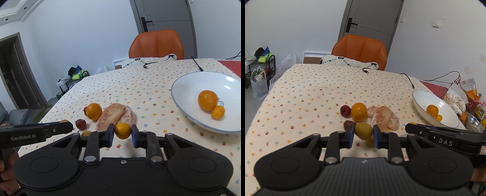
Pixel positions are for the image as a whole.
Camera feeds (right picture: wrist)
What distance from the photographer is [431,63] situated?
1.033m

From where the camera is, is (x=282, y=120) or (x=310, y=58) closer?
(x=282, y=120)

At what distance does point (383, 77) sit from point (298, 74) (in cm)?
37.8

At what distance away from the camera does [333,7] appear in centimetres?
113.5

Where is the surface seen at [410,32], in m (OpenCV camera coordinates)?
(0.653, -0.961, 1.265)

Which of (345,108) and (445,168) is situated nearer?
(445,168)

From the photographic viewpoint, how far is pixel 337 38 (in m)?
1.458

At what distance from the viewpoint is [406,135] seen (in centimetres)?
24.1

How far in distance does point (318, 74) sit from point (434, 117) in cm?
43.4

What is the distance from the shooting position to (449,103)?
460mm

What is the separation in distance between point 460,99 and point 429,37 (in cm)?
96.9

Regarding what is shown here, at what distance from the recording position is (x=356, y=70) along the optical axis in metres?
0.516

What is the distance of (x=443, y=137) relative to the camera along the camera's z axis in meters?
0.120

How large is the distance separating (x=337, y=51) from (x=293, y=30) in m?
1.048

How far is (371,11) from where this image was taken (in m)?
1.310

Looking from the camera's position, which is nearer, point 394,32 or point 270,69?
point 270,69

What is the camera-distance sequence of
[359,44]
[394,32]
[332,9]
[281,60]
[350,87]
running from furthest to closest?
[394,32]
[281,60]
[332,9]
[359,44]
[350,87]

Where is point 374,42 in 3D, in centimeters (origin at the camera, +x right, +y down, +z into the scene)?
(8.8, -52.0, 90.7)

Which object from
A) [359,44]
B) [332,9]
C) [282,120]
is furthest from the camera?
[332,9]

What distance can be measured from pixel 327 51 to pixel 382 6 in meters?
1.149

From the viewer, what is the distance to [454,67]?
0.761 m

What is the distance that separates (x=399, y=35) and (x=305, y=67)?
1623mm

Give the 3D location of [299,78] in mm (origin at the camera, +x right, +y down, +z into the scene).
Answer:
(-222, -74, 334)
